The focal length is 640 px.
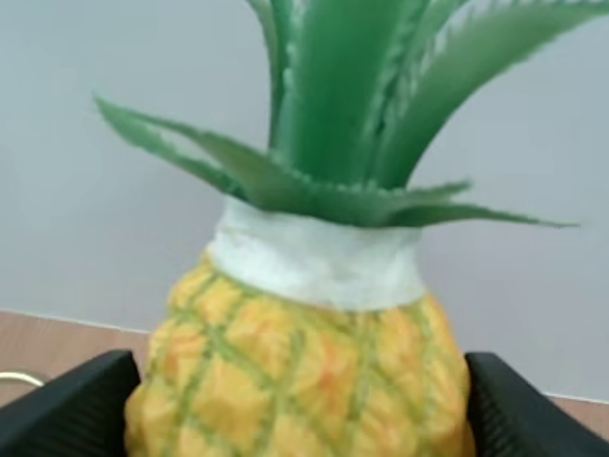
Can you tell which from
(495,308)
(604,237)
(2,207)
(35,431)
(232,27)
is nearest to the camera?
(35,431)

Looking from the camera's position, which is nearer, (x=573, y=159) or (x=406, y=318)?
(x=406, y=318)

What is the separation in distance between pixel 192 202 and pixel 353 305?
1.029ft

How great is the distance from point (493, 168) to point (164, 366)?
0.26m

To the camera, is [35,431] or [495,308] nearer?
[35,431]

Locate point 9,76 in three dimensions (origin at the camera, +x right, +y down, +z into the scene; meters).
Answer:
(-0.157, -0.081, 0.357)

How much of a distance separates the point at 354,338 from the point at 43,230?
40.7 centimetres

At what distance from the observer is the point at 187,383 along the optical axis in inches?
3.66

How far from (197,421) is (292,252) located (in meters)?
0.03

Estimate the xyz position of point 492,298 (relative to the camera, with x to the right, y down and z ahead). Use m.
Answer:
(0.120, 0.045, 0.402)

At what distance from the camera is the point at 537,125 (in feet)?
0.98

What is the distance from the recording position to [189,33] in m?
0.31

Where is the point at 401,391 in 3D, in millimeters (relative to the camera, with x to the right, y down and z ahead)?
(14, 23, 92)

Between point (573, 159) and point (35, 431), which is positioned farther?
point (573, 159)

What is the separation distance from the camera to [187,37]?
311mm

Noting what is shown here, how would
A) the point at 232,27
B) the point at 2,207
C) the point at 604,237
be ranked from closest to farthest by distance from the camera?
the point at 232,27 < the point at 604,237 < the point at 2,207

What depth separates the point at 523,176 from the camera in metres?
0.32

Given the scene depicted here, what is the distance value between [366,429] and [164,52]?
270mm

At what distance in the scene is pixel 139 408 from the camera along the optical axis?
0.10 metres

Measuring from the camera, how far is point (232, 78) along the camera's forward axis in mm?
323

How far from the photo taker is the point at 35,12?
321 millimetres

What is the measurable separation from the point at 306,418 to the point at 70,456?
0.123 feet

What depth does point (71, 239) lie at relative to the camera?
0.46 meters
